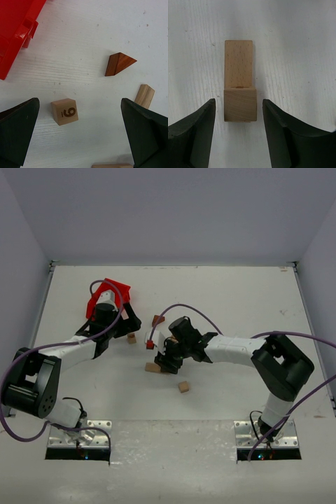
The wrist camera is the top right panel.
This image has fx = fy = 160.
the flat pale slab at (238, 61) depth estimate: 17 centimeters
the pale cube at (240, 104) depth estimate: 14 centimeters
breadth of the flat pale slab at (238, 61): 3 centimeters
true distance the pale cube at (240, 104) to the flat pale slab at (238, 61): 5 centimeters
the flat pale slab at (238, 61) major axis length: 8 centimeters
